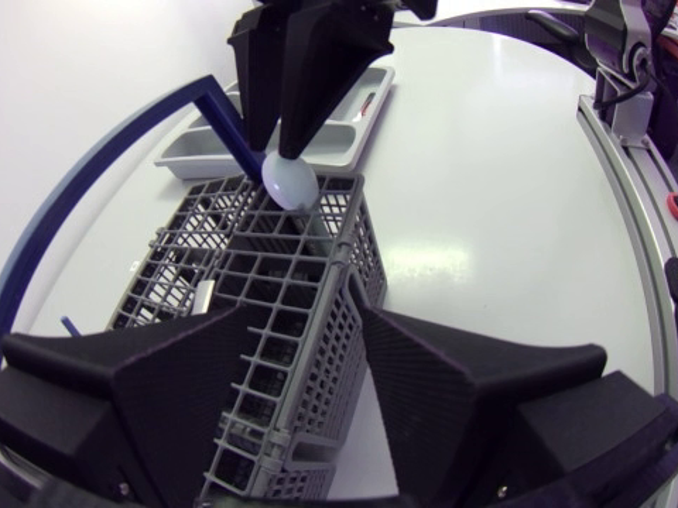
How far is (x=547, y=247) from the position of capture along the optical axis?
9.92 inches

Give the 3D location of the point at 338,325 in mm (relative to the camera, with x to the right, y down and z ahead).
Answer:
(0, 38, 169)

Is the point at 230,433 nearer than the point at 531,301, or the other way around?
the point at 230,433

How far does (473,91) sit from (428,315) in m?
0.385

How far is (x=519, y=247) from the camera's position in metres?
0.261

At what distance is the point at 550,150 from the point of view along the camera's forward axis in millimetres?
318

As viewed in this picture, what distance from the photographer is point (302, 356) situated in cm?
13.2

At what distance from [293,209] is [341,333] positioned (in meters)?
0.074

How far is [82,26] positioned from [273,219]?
756mm

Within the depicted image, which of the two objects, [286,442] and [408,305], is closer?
[286,442]

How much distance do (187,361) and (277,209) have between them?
142 mm

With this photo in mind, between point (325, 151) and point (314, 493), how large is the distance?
0.395 metres

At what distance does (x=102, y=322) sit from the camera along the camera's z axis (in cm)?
34.8

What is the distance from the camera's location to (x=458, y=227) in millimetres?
294

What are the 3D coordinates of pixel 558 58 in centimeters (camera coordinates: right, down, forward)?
(46.3, -38.2, 44.8)

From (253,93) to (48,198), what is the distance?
5.01 inches

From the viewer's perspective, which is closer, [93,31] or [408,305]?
[408,305]

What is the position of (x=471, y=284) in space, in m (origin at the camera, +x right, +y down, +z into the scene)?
(0.113, 0.027, 0.257)

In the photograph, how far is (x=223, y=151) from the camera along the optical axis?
1.660 feet

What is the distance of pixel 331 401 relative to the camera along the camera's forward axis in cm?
16.8

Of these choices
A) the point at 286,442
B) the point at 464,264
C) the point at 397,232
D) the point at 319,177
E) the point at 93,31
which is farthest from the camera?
the point at 93,31

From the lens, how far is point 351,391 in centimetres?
20.3

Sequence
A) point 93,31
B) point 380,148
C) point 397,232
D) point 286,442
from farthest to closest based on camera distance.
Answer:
point 93,31
point 380,148
point 397,232
point 286,442
